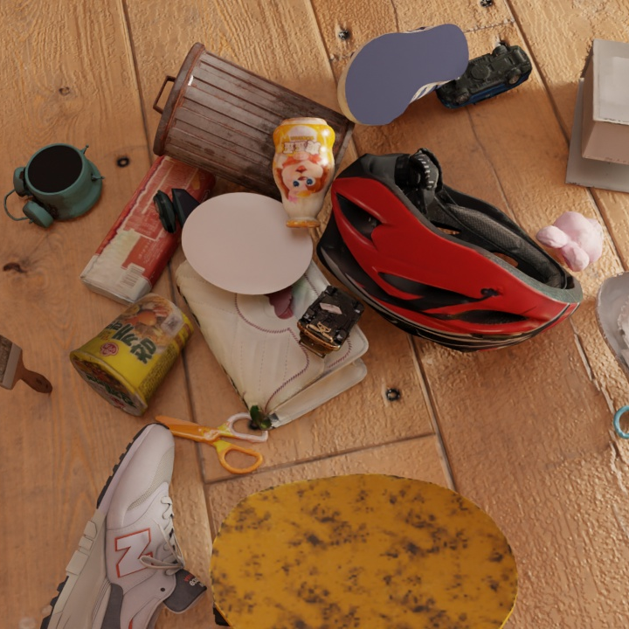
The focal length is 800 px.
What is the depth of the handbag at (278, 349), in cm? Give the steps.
Edge pixels: (183, 259), (273, 428)
Physical size across the view: about 20.3 cm
Apparent size = sqrt((273 - 183)^2 + (428 - 259)^2) = 191 px
Depth = focal length * physical size / apparent size = 800 * 20.3 / 191 = 85.0 cm
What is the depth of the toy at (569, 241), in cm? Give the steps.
Edge pixels: (555, 221), (598, 258)
Physical size across the view: about 6.3 cm
Apparent size = sqrt((598 - 555)^2 + (258 - 221)^2) = 57 px
Depth = focal length * physical size / apparent size = 800 * 6.3 / 57 = 88.4 cm
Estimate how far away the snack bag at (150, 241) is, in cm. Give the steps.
Edge pixels: (191, 166), (107, 297)
Physical size across the view: about 18.5 cm
Apparent size = sqrt((191 - 107)^2 + (297 - 166)^2) = 156 px
Depth = focal length * physical size / apparent size = 800 * 18.5 / 156 = 94.9 cm
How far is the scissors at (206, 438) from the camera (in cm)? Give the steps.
Edge pixels: (159, 415), (246, 474)
Physical size across the view: about 11.1 cm
Apparent size = sqrt((246 - 159)^2 + (474 - 415)^2) = 105 px
Depth = focal length * physical size / apparent size = 800 * 11.1 / 105 = 84.6 cm
